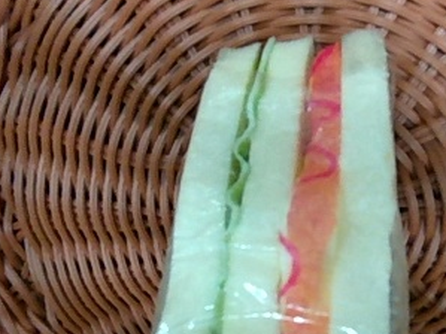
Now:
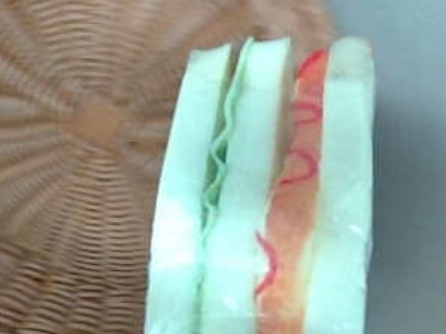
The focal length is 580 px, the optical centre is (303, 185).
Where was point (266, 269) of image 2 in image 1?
moved
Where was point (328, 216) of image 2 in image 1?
moved
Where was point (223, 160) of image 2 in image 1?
moved
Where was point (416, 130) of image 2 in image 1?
out of view
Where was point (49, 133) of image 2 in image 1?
hidden
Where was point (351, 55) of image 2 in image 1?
moved
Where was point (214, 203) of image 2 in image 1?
moved
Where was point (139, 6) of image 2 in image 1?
out of view
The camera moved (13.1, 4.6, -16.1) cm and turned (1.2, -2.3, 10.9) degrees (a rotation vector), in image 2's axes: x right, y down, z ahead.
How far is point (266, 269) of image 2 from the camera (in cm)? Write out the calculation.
Same point in image 1: it moved, so can't triangulate
Depth by eye: about 11.5 cm
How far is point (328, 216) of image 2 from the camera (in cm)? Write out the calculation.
Same point in image 1: it moved, so can't triangulate
Depth by eye: about 11.8 cm
